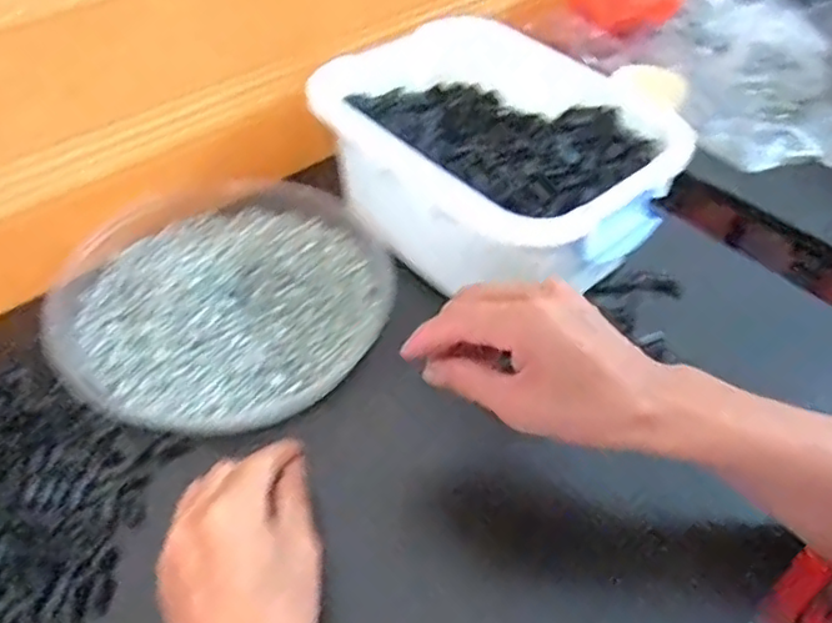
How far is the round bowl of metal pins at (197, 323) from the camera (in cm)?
51.8
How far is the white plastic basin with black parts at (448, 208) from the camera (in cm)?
55.4
